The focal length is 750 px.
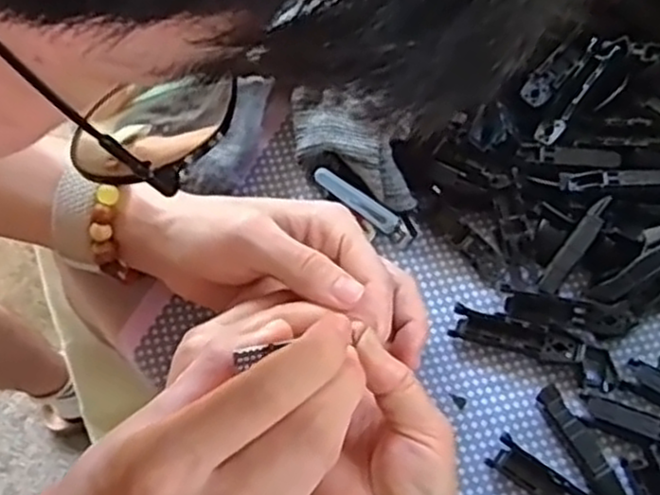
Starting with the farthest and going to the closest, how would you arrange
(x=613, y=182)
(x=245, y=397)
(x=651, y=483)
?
(x=613, y=182) → (x=651, y=483) → (x=245, y=397)

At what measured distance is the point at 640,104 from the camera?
0.42 meters

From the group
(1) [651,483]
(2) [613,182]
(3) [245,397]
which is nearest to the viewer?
(3) [245,397]

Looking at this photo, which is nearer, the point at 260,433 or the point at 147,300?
the point at 260,433

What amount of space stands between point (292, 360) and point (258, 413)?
0.02m

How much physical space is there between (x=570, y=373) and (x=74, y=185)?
0.27 meters

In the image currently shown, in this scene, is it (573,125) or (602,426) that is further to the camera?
(573,125)

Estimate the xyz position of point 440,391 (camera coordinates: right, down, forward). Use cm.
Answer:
(5.7, 7.4, 38.1)

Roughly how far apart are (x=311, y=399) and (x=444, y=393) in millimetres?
154

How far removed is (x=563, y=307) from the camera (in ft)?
1.29

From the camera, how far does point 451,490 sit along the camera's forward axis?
12.18 inches

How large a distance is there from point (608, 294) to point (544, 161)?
0.09 meters

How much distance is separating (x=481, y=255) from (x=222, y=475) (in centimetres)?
22.1

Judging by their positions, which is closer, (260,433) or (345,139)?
(260,433)

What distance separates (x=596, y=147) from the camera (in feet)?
1.37

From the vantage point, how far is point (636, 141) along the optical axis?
1.345 ft

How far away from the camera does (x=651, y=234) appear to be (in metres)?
0.39

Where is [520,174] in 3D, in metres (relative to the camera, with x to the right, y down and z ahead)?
(0.107, -0.041, 0.420)

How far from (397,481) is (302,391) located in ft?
0.28

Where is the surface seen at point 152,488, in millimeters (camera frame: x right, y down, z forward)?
(-54, 74, 229)

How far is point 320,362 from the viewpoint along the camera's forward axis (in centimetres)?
24.4

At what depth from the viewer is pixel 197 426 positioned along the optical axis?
232 mm

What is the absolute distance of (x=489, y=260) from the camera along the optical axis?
1.342 feet
